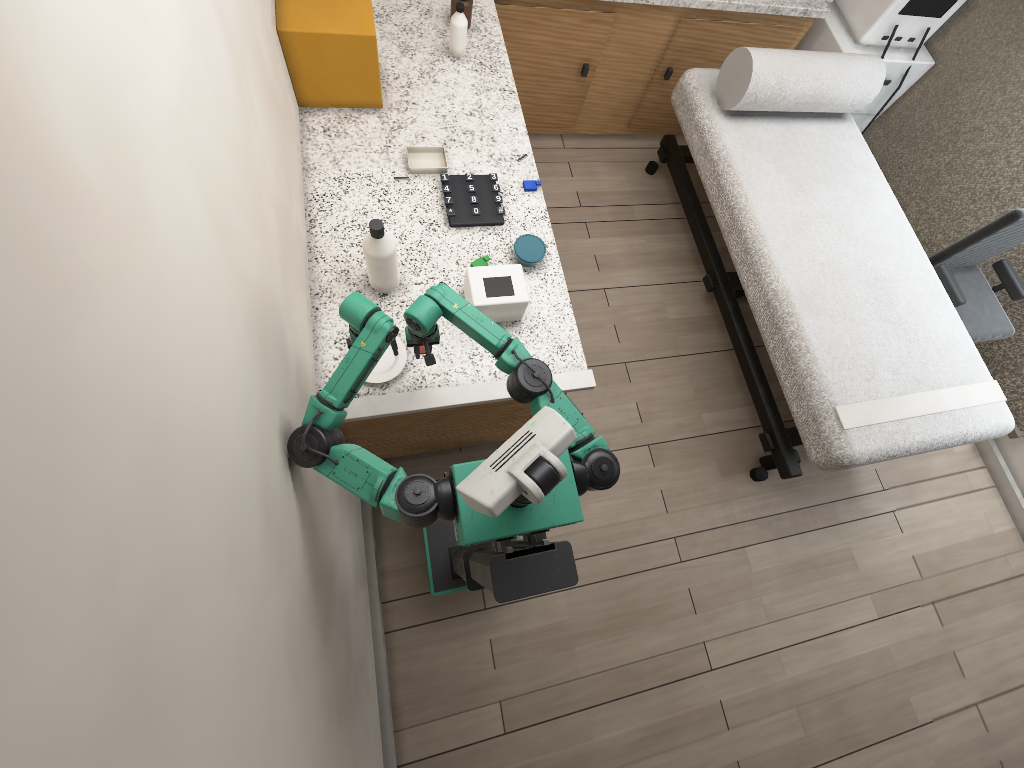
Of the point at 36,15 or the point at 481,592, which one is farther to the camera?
the point at 481,592

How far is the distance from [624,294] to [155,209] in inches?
97.77

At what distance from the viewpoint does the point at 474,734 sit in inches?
73.32

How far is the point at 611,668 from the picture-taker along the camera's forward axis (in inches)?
80.18

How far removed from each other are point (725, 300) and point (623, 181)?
1115mm

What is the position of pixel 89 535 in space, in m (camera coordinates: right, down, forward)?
(-0.331, 0.119, 0.353)

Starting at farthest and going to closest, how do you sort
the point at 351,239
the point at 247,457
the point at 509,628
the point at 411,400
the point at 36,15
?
the point at 509,628 → the point at 351,239 → the point at 411,400 → the point at 247,457 → the point at 36,15

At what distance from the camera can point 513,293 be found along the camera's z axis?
139.7cm

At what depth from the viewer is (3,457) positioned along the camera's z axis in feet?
0.943

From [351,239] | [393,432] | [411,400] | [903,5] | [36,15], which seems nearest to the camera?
[36,15]

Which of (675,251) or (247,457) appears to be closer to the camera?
(247,457)

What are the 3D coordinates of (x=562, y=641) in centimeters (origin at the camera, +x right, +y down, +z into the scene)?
(22.8, 116.2, 203.7)

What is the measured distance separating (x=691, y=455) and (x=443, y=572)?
145.3 cm

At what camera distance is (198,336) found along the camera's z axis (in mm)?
589

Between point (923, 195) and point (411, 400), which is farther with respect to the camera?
point (923, 195)

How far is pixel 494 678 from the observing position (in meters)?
1.941

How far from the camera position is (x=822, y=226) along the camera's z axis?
7.175 feet

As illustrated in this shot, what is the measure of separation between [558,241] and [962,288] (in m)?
2.173

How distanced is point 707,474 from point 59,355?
256.7 cm

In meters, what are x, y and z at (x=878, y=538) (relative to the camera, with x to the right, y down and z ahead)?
(2.026, 0.854, 2.494)

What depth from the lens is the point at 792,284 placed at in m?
2.028

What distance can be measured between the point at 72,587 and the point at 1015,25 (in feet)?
13.707

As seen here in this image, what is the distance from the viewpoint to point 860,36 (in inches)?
103.43
